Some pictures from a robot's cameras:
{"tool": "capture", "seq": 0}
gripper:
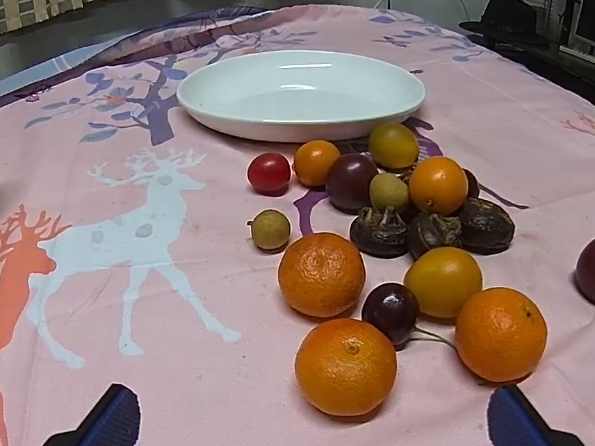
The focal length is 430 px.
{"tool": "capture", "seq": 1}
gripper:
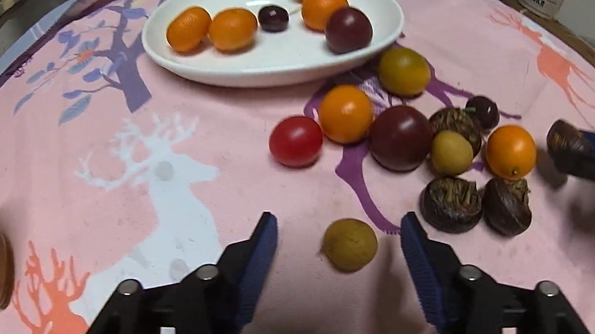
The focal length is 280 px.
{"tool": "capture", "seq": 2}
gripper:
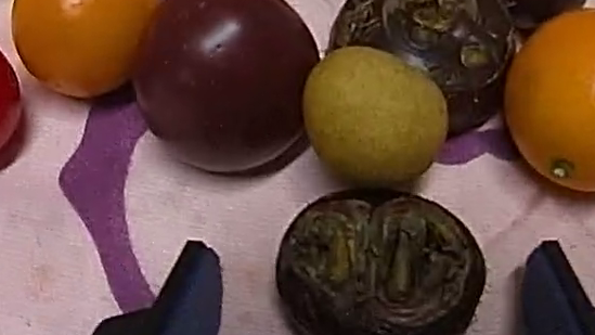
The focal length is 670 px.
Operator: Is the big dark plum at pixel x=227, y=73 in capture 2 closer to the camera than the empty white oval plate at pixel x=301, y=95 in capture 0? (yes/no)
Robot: Yes
